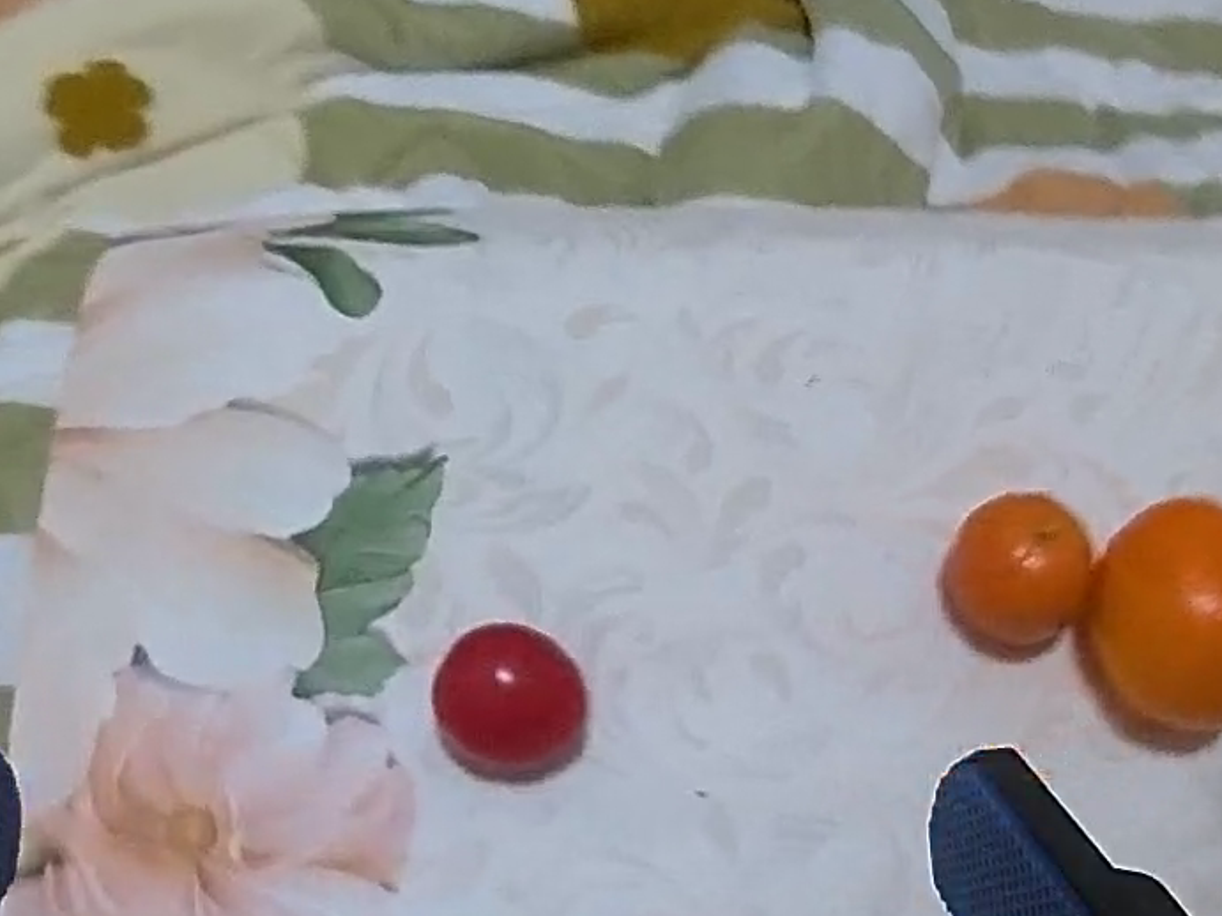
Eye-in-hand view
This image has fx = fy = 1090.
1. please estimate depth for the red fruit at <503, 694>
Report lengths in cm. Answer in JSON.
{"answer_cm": 21.7}
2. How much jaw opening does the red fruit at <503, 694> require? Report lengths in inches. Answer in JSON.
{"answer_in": 1.2}
